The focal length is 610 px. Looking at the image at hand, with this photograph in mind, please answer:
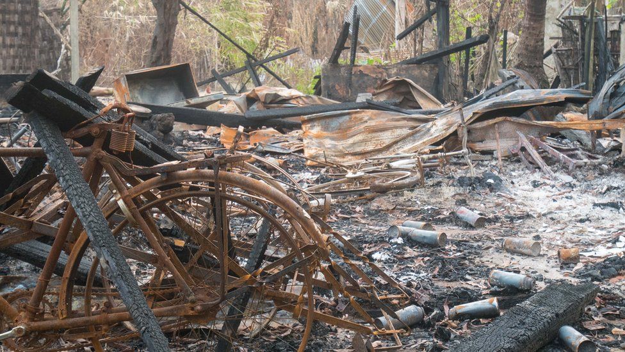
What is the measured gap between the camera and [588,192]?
285 inches

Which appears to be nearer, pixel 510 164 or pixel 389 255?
pixel 389 255

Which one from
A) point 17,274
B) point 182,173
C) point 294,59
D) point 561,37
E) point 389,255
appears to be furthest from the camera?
point 294,59

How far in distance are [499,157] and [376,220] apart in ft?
8.67

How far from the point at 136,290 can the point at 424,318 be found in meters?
2.03

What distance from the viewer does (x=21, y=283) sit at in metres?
4.21

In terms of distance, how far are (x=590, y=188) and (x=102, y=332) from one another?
6182 mm

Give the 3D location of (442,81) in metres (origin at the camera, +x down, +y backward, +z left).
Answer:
(-2.26, -14.55, -3.11)

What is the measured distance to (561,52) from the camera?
1580cm

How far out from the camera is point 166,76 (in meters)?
14.0

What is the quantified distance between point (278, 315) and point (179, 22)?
19.6 metres

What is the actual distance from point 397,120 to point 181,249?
22.4 feet

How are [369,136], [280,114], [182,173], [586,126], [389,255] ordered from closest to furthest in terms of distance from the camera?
[182,173]
[389,255]
[586,126]
[369,136]
[280,114]

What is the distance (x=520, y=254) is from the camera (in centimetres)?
540

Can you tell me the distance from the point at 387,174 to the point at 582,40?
9.89m

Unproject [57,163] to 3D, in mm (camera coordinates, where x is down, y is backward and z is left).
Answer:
(-62, -2957, 1236)

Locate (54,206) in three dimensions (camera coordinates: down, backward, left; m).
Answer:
(0.22, -4.29, 1.81)

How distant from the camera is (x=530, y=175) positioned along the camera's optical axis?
8016mm

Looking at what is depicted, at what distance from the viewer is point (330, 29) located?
23234mm

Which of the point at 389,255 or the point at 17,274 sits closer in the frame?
the point at 17,274

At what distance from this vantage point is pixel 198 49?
21.8m

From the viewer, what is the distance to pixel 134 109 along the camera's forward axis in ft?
34.8

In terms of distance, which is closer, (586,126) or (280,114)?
(586,126)
